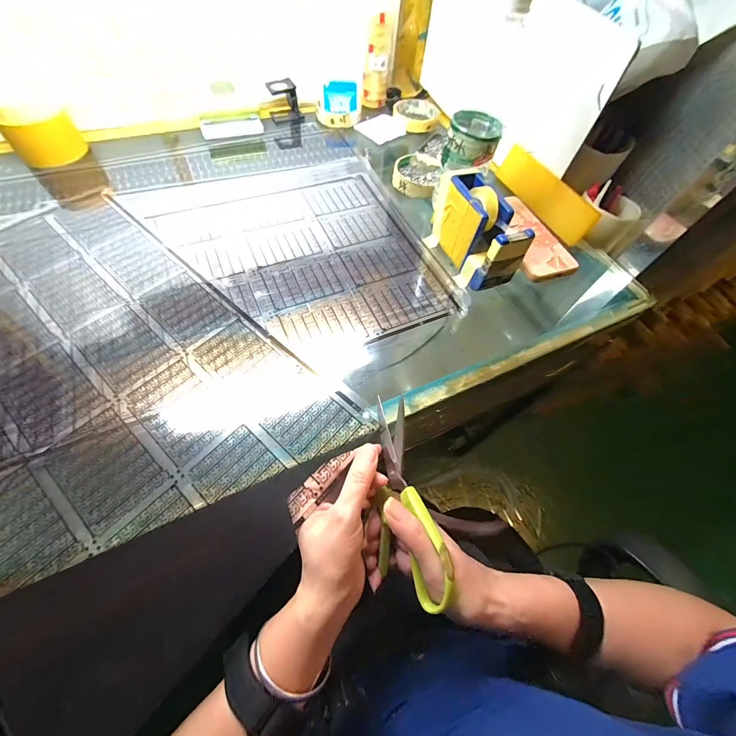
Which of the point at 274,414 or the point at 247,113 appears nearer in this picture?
the point at 274,414

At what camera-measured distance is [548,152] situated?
0.488m

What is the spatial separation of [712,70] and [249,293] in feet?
2.040

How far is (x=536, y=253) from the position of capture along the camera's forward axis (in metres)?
0.439

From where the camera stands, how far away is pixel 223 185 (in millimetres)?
483

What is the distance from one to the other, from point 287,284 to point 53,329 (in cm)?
24.5

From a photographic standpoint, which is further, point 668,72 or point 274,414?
point 668,72

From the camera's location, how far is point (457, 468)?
109.2 cm

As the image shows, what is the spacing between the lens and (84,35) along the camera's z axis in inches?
20.85

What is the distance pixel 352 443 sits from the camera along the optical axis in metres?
0.282

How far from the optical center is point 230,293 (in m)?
0.374

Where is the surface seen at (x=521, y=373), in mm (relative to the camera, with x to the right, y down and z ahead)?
(474, 16, 988)

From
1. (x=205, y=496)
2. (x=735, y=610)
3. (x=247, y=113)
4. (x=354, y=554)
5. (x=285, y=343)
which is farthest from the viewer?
(x=735, y=610)

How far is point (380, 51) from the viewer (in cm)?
57.4

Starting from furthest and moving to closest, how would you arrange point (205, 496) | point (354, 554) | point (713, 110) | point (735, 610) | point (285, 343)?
point (735, 610) > point (713, 110) > point (285, 343) > point (205, 496) > point (354, 554)

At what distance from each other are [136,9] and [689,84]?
2.762ft

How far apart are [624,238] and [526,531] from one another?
882 mm

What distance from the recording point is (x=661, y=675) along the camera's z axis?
0.765 feet

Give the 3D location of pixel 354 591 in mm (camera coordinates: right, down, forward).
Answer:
(-11, 172, 247)

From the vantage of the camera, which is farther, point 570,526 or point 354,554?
point 570,526

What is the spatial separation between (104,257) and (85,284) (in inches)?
1.75

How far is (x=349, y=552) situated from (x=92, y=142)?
70.8 cm

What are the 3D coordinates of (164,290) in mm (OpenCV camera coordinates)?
(-234, -89, 369)
